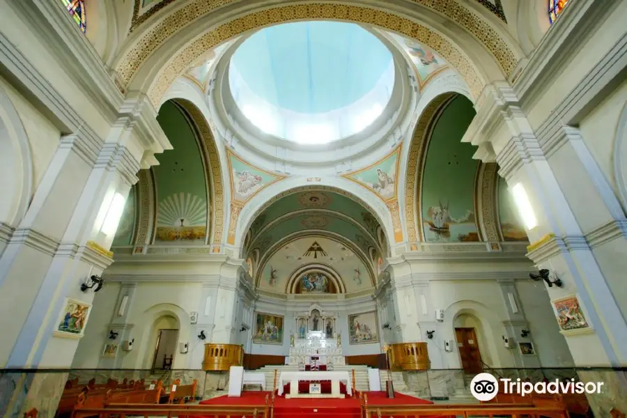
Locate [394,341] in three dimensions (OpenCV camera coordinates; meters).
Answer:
(3.61, 5.88, 13.64)

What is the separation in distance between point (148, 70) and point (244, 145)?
24.7ft

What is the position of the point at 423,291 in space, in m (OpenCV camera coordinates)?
(3.93, 2.95, 10.96)

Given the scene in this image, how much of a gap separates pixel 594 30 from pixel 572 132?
4.15ft

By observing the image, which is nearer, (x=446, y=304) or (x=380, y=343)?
(x=446, y=304)

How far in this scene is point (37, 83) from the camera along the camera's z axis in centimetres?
381

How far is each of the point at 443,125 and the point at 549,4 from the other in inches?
228

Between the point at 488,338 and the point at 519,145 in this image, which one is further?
the point at 488,338

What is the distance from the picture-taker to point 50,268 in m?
3.98

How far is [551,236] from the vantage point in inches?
162

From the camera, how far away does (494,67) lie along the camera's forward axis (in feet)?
18.4

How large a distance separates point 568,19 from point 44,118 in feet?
23.4

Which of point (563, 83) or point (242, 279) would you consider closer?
point (563, 83)

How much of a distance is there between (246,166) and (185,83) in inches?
179

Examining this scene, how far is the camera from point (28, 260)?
372 cm

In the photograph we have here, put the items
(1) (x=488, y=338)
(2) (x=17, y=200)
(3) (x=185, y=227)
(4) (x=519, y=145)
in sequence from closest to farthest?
(2) (x=17, y=200) < (4) (x=519, y=145) < (1) (x=488, y=338) < (3) (x=185, y=227)

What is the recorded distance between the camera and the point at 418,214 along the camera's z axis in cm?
1233

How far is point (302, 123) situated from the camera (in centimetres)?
1638

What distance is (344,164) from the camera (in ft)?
46.4

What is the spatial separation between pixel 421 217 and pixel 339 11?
323 inches

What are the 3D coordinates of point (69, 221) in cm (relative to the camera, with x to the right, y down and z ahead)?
(-344, 17, 432)

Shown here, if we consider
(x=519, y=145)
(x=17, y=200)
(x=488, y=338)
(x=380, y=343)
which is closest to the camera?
(x=17, y=200)

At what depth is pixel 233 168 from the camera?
42.3 ft
